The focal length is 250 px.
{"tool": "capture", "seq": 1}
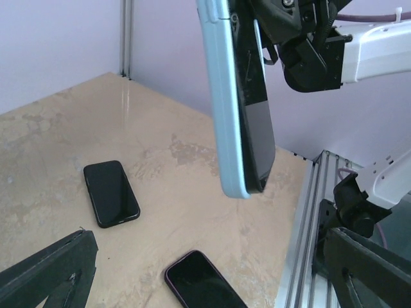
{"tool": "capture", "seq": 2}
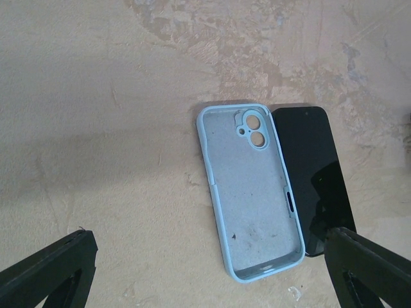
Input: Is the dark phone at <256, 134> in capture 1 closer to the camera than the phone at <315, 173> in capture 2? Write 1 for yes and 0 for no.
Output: 1
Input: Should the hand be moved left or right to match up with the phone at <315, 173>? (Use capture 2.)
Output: right
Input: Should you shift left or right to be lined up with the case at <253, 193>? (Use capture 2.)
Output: right
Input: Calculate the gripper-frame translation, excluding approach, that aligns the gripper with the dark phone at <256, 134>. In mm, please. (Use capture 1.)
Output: right: 23 mm, up: 27 mm
